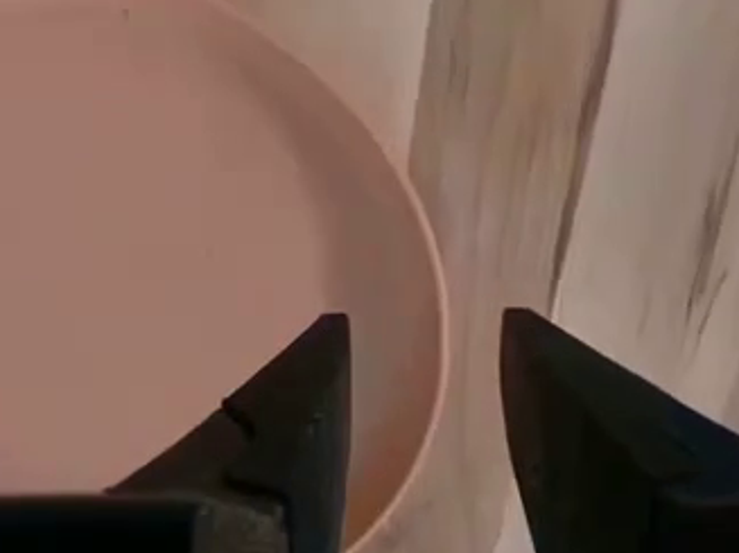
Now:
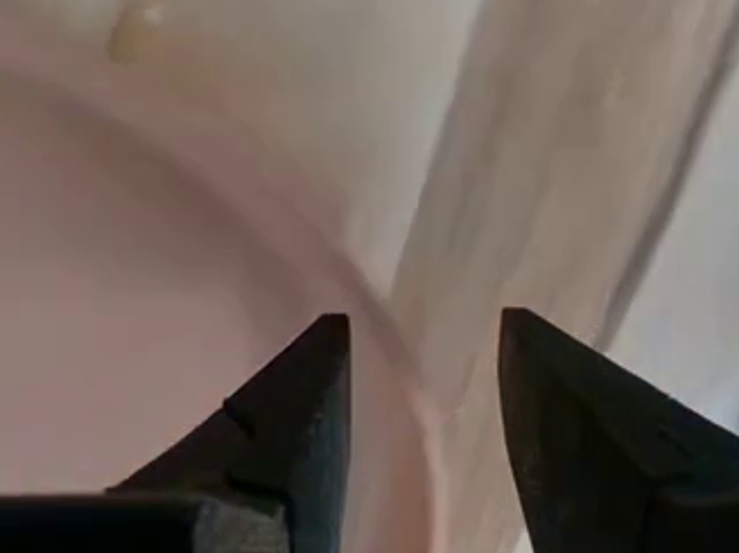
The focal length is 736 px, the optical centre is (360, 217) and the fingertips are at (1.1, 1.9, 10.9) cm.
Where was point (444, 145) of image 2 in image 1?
[432, 26]
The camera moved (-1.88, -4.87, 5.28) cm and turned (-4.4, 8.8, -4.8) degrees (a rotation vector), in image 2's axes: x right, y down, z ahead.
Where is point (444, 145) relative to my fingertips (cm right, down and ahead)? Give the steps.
In image 1: (432, 26)
Lens distortion: small
Without the rotation = (432, 26) rotated by (4.4, -8.8, 4.8) degrees = (338, -32)
Parallax in y = -32 - 145 = -177 px
Pixels from centre = -32 - 217 = -249 px
Depth = (focal length · move down - pixels from centre · move ahead) / parallax = (736 · (-4.87) - (-249) · 5.28) / (-177) = (-3584.32 - (-1314.72)) / (-177) = -2269.6 / (-177) = 12.8 cm
Right of the camera = (x - centre x) · depth / focal length = (444 - 360) · 12.8 / 736 = 1.5 cm
Down from the camera = (y - centre y) · depth / focal length = (145 - 217) · 12.8 / 736 = -1.3 cm
Offset = (right, down, depth) - fingertips = (1.5, -1.3, 12.8) - (1.1, 1.9, 10.9) = (0.4, -3.2, 1.9) cm
Between the fingers? no
